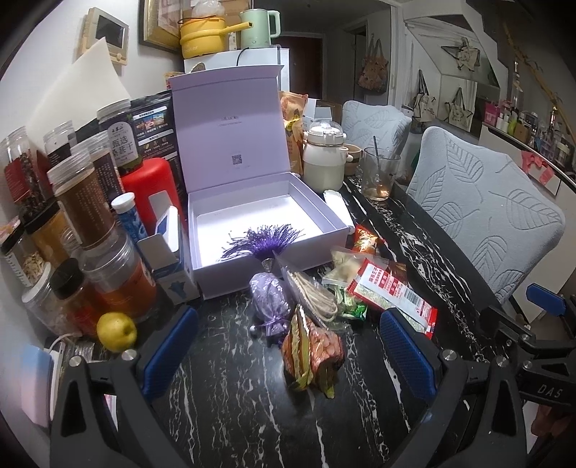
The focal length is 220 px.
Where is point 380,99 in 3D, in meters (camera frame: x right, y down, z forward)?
(0.962, -1.479, 1.766)

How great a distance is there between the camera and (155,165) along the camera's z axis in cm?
28.5

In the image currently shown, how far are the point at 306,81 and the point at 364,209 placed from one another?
3803 millimetres

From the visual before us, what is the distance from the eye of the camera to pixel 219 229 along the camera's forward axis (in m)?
0.398

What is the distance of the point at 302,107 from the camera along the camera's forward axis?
391 mm

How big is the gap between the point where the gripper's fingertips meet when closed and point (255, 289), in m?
0.117

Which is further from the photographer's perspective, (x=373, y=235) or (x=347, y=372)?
(x=373, y=235)

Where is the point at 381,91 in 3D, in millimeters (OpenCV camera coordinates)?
(951, -1537, 1696)

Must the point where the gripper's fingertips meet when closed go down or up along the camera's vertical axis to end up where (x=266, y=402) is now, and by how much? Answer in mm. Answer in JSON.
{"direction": "down", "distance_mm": 129}

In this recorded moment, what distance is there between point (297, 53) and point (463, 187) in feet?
12.647

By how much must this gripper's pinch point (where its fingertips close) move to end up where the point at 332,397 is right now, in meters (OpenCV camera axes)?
(0.047, 0.125, 0.056)

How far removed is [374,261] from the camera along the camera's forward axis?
29.6cm

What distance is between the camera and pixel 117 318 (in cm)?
19.9

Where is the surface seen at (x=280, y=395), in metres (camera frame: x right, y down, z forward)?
(-0.007, 0.158, 0.191)

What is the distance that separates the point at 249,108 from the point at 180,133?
0.148m

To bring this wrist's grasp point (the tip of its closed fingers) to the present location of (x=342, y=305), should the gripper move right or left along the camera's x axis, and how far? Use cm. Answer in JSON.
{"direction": "right", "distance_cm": 6.7}

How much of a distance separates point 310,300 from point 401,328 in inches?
5.30

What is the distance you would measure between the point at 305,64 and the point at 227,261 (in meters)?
4.055

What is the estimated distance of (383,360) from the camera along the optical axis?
0.215 meters

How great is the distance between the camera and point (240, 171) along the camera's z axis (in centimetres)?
42.6

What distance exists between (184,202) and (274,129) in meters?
0.246

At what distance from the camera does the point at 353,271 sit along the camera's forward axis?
0.284 m

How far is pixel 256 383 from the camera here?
0.201 m

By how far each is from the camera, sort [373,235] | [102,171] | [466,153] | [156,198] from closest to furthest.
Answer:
1. [102,171]
2. [156,198]
3. [373,235]
4. [466,153]

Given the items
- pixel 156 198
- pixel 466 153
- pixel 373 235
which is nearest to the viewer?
pixel 156 198

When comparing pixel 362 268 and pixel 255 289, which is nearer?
pixel 255 289

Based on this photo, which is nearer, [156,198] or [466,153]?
[156,198]
